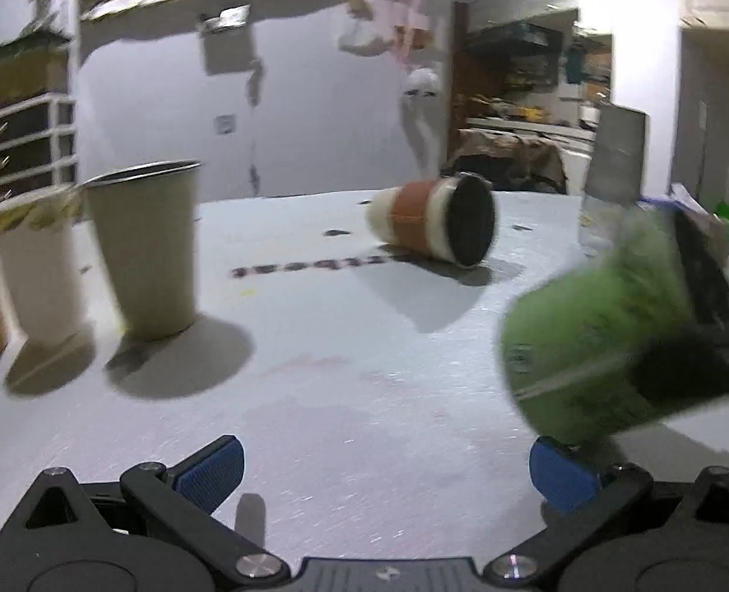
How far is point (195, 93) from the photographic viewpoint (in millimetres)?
1076

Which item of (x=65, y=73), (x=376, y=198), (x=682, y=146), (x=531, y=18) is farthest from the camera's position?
(x=531, y=18)

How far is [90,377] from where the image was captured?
21.0 centimetres

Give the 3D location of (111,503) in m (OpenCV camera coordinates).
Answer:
(-0.060, 0.046, 0.080)

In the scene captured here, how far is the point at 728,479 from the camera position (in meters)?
0.065

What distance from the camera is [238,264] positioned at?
380mm

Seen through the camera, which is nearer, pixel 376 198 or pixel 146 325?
pixel 146 325

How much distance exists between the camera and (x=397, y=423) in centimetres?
18.4

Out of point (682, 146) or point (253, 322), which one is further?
point (682, 146)

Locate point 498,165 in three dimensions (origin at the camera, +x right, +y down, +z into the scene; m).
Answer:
(0.426, -0.431, 1.317)

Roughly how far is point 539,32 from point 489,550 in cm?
330.0

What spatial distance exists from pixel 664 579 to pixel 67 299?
317mm

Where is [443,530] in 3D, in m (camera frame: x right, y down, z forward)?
(0.026, 0.079, 0.129)

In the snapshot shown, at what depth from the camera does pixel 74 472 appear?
144 mm

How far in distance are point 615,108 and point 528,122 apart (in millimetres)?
2610

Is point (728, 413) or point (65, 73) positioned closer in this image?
point (728, 413)

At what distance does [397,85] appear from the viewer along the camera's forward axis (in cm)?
119.8

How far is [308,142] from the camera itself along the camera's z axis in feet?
3.990

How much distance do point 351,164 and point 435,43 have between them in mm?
468

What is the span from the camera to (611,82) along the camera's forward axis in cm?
179.1

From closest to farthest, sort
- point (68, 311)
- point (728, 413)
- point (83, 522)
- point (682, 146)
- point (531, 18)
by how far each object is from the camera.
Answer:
point (83, 522) < point (728, 413) < point (68, 311) < point (682, 146) < point (531, 18)

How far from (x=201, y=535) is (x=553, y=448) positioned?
10.0cm

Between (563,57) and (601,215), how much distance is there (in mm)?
2932
